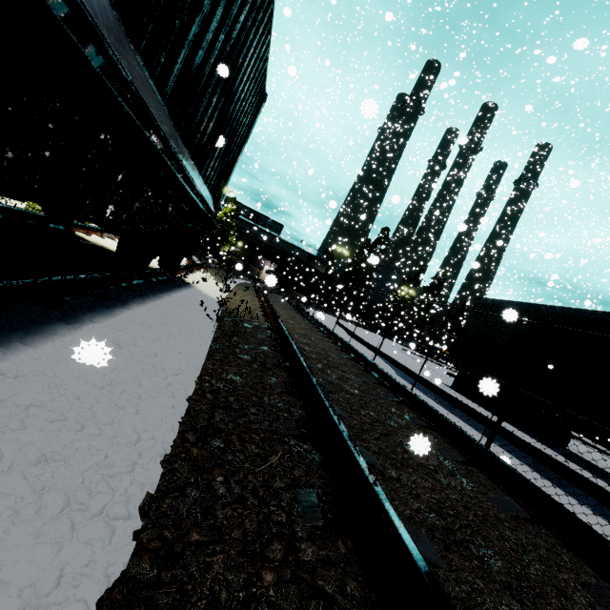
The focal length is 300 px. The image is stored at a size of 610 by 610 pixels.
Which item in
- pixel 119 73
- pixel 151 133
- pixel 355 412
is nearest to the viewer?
pixel 119 73

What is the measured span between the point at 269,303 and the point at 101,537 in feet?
24.8

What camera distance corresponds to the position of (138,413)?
62.6 inches

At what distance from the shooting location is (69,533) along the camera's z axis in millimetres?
893

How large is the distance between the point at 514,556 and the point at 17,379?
280 centimetres

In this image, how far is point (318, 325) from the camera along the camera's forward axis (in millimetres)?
10609

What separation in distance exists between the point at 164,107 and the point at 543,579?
3.91 m

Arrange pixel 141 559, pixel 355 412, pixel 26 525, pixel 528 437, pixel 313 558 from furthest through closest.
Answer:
pixel 528 437 → pixel 355 412 → pixel 313 558 → pixel 141 559 → pixel 26 525

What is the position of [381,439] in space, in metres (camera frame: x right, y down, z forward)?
(0.69, 1.21, 2.75)

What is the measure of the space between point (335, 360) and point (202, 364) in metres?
3.38

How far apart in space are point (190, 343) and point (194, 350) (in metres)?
0.11

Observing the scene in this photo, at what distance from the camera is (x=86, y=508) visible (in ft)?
3.22

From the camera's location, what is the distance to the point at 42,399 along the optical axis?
1.26 meters

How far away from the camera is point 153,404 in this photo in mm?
1735

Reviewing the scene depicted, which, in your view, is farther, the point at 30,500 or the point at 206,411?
the point at 206,411

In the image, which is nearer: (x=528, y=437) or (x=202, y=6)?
(x=202, y=6)

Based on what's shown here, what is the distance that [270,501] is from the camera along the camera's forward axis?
134 cm

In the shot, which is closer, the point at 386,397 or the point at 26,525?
the point at 26,525

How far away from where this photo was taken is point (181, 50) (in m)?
2.23

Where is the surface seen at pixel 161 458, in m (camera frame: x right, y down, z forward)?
(-0.66, 0.71, 1.40)

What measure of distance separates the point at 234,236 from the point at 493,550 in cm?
4854

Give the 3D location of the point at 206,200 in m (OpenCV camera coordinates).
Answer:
(-1.38, -1.46, 4.27)

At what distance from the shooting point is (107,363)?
5.94ft
